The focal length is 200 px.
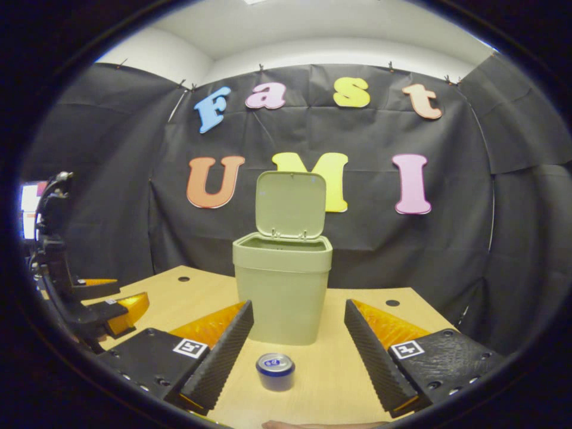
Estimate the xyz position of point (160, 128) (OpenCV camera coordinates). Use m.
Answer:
(-0.820, -0.623, 0.893)

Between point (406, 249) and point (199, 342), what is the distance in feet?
2.77

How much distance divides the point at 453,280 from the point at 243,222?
1.09m

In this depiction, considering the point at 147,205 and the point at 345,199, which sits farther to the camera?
the point at 147,205

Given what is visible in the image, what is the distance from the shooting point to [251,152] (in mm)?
892

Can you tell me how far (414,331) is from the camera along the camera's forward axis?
7.1 cm

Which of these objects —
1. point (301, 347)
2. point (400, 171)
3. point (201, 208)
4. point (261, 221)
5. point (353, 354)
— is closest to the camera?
point (353, 354)

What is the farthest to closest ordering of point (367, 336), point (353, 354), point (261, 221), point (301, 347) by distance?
point (261, 221), point (301, 347), point (353, 354), point (367, 336)

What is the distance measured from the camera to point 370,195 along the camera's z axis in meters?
0.75

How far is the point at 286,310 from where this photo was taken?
348 mm

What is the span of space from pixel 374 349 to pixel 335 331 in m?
0.47

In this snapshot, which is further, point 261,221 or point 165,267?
point 165,267

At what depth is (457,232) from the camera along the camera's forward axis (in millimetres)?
595

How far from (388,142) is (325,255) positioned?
2.374 ft

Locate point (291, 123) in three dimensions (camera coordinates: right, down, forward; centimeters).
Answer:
(1.9, -51.8, 85.3)

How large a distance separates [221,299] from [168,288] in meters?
0.25

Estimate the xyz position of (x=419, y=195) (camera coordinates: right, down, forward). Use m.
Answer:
(0.566, -0.101, 0.664)

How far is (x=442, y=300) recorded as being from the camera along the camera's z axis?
0.60m

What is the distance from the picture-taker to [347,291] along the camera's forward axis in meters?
0.71

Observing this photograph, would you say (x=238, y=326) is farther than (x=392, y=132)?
No

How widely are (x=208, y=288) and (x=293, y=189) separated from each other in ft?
1.86

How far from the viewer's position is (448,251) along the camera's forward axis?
24.08 inches

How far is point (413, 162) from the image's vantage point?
67.2cm
